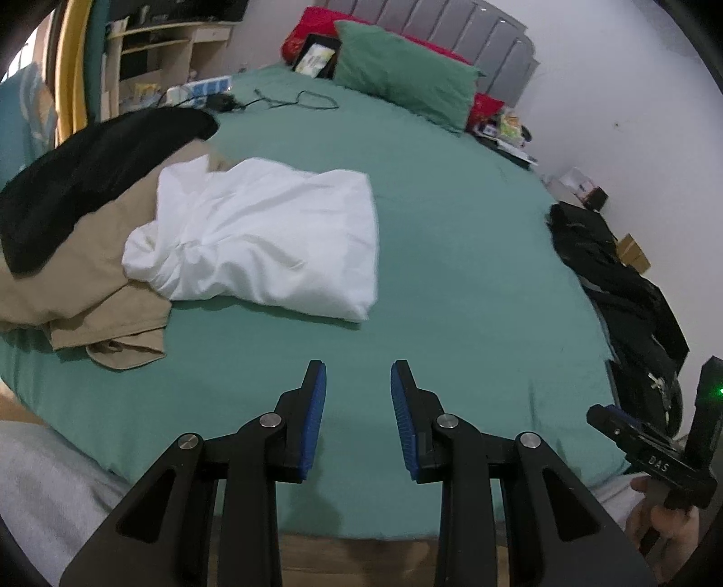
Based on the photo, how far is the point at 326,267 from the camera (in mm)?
240

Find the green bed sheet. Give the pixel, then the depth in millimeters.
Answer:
(452, 225), 448 millimeters

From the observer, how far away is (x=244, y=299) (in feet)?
0.768

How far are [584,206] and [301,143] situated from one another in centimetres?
221.2

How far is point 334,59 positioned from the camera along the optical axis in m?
0.923

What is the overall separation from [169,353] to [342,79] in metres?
1.230

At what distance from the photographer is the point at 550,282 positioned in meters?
0.476

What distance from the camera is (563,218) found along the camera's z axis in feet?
2.087

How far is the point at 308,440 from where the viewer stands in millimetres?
74

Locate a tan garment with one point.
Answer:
(91,280)

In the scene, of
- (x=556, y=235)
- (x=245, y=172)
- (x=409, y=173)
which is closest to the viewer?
(x=245, y=172)

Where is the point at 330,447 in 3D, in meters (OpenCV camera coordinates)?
(-0.021, 0.114, 0.189)

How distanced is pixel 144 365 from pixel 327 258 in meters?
0.184

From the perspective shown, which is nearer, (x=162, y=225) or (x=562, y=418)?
(x=162, y=225)

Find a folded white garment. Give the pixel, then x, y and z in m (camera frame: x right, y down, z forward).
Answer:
(262, 239), at (-0.083, -0.049, 0.229)

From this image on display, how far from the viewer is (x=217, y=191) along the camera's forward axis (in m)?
0.243

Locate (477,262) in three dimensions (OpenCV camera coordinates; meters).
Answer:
(0.185, -0.053, 0.407)

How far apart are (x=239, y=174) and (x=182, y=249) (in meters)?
0.113

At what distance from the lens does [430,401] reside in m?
0.088

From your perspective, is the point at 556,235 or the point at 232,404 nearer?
the point at 232,404
